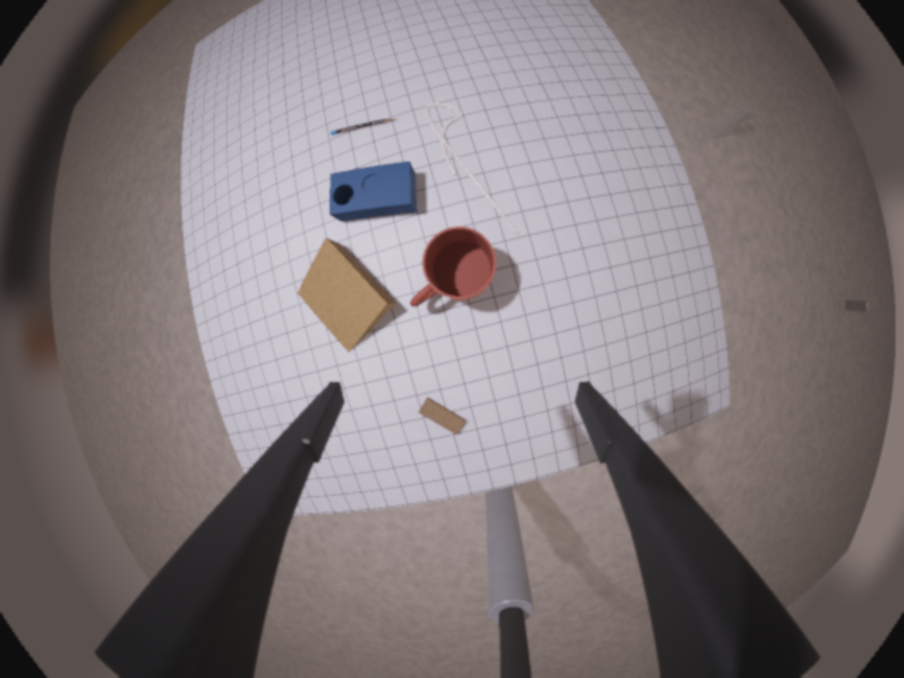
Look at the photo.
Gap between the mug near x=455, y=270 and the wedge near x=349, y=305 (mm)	28 millimetres
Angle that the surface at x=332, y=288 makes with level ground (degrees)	27°
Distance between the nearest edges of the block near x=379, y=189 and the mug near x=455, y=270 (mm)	62 millimetres
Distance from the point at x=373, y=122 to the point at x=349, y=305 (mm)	288 millimetres
